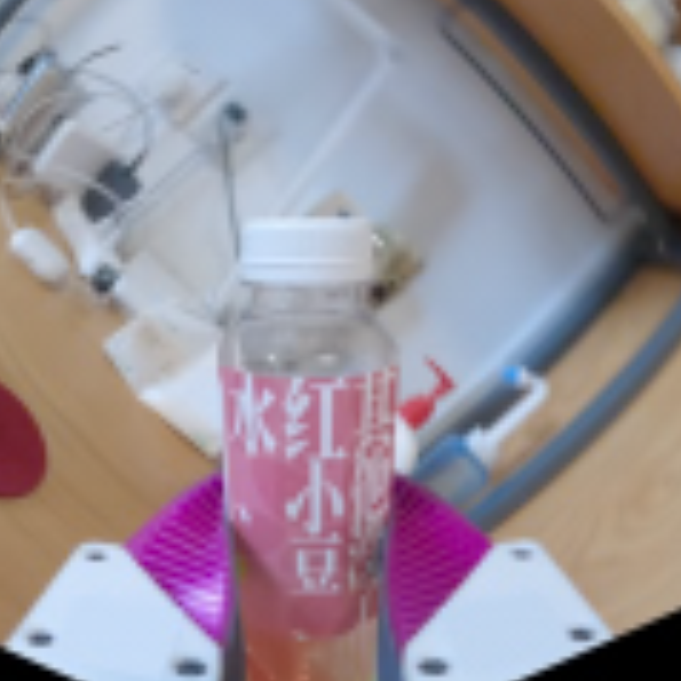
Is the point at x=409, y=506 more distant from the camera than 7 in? no
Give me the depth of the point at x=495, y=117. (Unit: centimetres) 56 cm
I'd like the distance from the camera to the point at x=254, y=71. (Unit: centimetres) 53 cm
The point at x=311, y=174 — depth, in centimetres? 50 cm
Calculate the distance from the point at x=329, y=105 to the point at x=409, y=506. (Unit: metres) 0.53 m
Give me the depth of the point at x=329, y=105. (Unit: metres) 0.55 m
